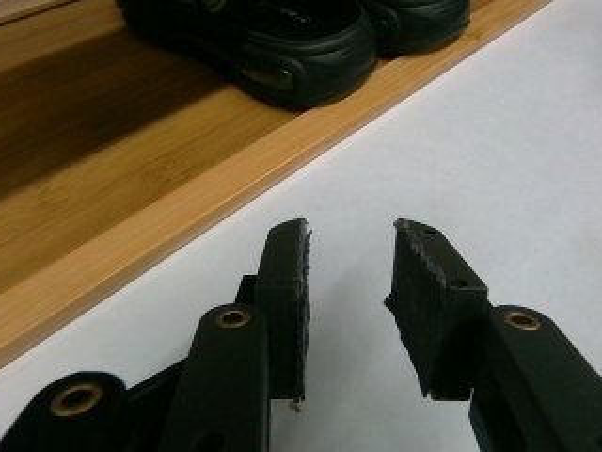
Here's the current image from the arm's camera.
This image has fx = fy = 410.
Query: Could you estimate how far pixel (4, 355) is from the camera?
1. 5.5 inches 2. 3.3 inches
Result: 1. 5.5 inches
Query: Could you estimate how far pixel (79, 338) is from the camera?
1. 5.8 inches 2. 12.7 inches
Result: 1. 5.8 inches
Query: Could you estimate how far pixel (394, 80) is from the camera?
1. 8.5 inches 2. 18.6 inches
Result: 1. 8.5 inches
